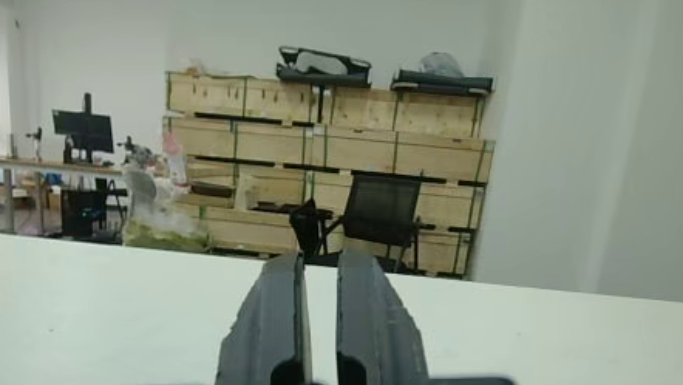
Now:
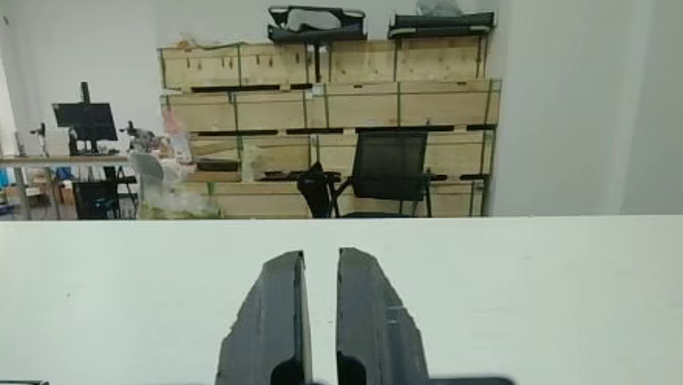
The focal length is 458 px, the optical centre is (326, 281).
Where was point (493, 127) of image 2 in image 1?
[483, 185]
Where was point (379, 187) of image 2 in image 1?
[369, 229]
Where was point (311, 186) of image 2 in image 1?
[302, 221]
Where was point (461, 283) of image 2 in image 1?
[454, 357]
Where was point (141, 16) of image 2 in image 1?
[153, 37]
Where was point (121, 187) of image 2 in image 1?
[110, 199]
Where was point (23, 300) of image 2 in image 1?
[3, 330]
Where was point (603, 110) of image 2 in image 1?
[589, 181]
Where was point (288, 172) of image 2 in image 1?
[281, 204]
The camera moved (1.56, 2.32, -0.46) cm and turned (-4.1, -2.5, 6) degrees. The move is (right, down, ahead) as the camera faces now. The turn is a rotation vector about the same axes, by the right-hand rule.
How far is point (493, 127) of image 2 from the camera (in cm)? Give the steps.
In image 1: (483, 185)
Lens distortion: small
Corrected for the turn = (483, 185) rotated by (4.1, 2.5, -6) degrees = (496, 131)
Parallax in y = 131 - 127 = 4 px, too small to triangulate
Estimated depth ~ 259.6 cm
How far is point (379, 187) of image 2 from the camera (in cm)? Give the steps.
In image 1: (369, 229)
Lens distortion: small
Corrected for the turn = (369, 229) rotated by (4.1, 2.5, -6) degrees = (382, 190)
Parallax in x = 382 - 379 = 3 px, too small to triangulate
Estimated depth ~ 254.3 cm
